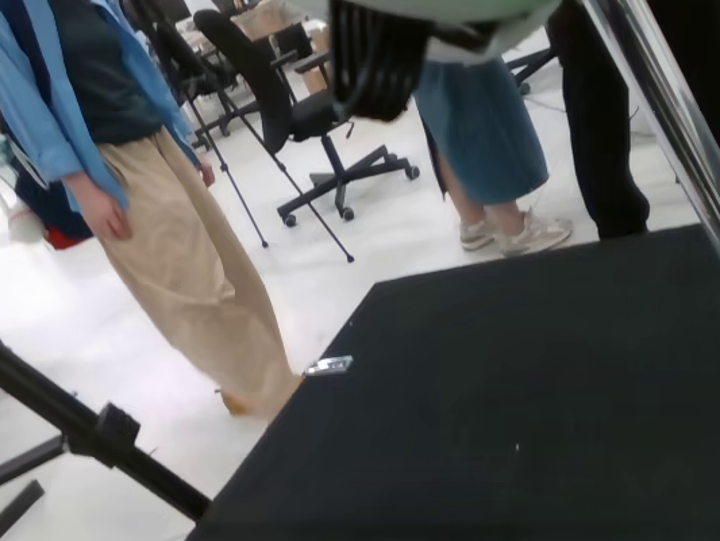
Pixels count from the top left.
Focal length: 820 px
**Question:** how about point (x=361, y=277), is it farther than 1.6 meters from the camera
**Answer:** Yes.

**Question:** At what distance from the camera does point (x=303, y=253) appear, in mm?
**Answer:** Roughly 3376 millimeters.

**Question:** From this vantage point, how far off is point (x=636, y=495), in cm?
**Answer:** Roughly 45.1 centimeters.

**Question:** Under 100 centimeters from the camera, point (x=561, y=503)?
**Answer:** Yes.

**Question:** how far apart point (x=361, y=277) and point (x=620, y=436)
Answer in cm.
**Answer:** Roughly 240.2 centimeters.

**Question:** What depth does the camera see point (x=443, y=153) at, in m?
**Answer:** Roughly 2.585 meters.

